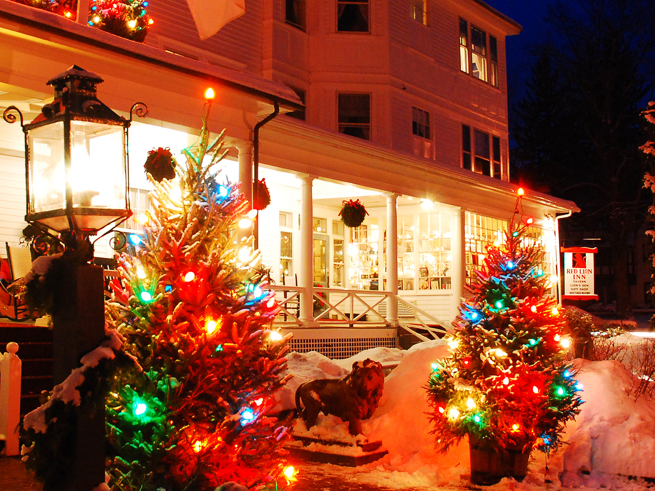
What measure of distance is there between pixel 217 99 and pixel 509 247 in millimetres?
6293

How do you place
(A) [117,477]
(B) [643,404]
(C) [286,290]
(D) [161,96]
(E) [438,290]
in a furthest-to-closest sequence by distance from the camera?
(E) [438,290] > (C) [286,290] > (D) [161,96] > (B) [643,404] > (A) [117,477]

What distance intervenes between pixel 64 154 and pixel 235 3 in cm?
763

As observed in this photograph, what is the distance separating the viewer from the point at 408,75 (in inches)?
873

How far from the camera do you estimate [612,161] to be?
43.1m

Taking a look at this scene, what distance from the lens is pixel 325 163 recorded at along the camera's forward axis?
54.6ft

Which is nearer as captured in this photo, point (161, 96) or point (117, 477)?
point (117, 477)

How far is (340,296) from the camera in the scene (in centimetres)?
2109

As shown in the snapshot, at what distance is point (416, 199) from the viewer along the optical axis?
20.6 meters

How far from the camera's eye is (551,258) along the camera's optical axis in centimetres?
2654

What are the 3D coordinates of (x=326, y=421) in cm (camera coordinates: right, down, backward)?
(-2, 212, -974)

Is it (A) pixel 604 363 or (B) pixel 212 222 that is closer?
(B) pixel 212 222

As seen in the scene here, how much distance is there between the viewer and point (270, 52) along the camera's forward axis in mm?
19662

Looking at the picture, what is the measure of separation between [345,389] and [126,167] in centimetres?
567

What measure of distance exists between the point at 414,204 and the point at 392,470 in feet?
44.7

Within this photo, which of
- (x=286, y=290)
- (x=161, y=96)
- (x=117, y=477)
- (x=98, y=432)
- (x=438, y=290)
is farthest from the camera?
(x=438, y=290)

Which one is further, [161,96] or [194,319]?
[161,96]

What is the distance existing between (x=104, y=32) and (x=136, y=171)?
4.92m

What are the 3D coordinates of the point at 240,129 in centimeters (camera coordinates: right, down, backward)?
(-150, -200, -1369)

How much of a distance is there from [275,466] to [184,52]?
13.7 m

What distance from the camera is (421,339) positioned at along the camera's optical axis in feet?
58.0

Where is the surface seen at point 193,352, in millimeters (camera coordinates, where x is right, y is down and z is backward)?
(-819, 648, -4848)

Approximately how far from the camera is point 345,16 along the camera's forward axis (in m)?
21.4
